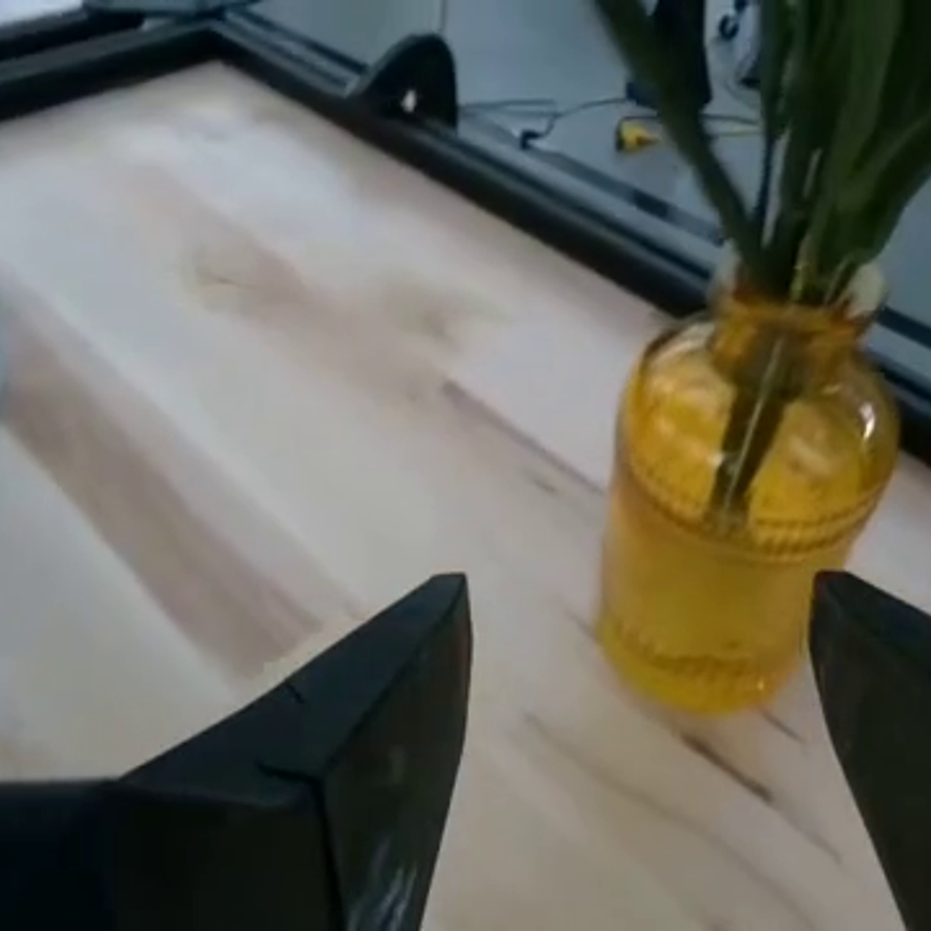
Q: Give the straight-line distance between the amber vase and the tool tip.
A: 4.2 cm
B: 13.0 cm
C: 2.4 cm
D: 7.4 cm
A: D
